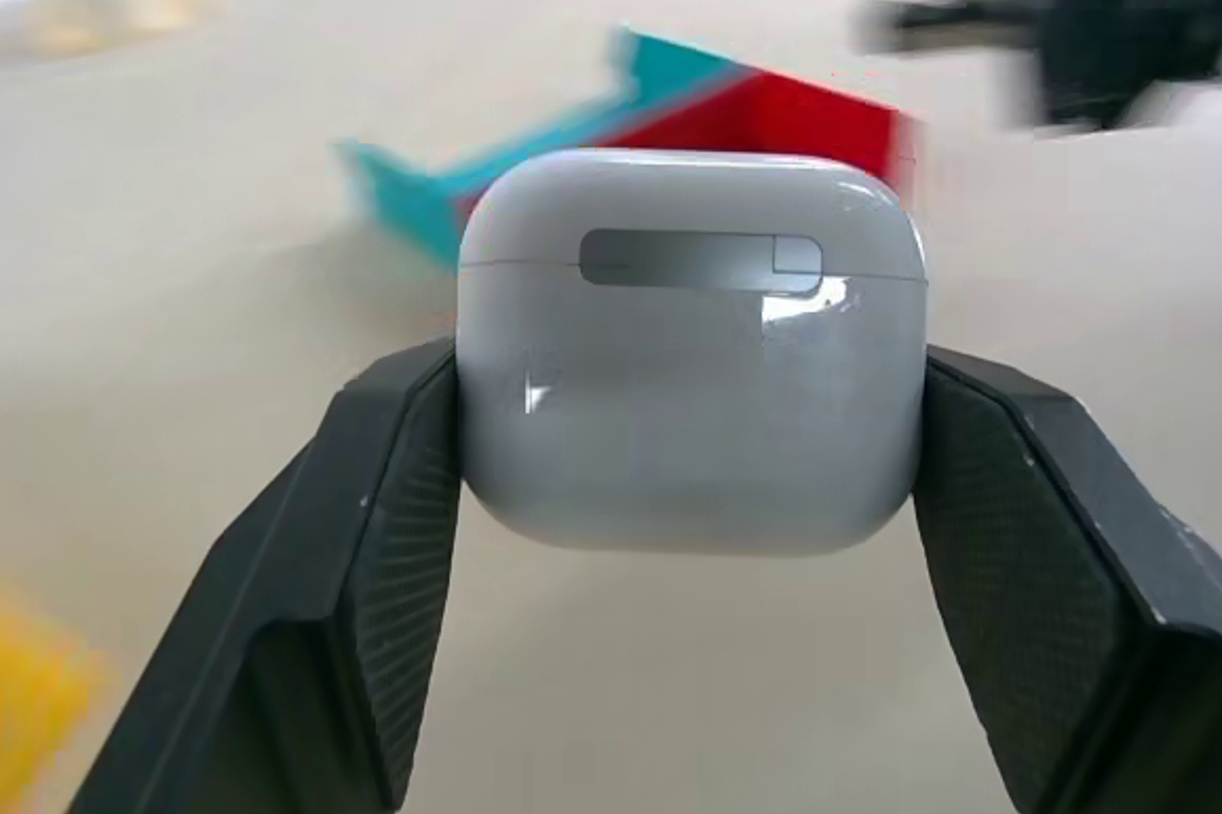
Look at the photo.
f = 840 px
Give me the width of the white case, please. Answer in a sentence.
To grasp the white case, the gripper must open about 5.0 centimetres.
Could you estimate how far the white case is from the camera? Answer in a sentence.
Measured from the camera, the white case is 8.7 centimetres away.
